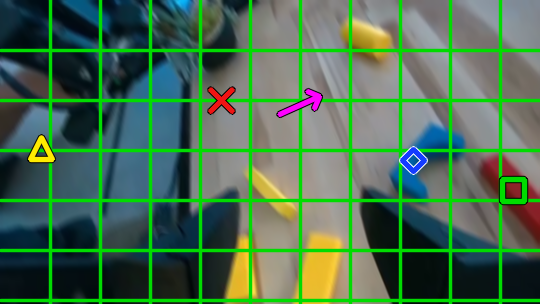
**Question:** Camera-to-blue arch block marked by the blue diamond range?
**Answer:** 9in, roughly.

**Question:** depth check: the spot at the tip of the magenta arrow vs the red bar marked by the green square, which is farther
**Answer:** The spot at the tip of the magenta arrow, by depth.

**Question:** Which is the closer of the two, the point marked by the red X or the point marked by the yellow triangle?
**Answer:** The point marked by the red X is closer to the camera.

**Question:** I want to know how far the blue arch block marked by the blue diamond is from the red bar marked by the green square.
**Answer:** It comes to 3in.

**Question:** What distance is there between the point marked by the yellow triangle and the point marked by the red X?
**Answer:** Around 125in, point to point.

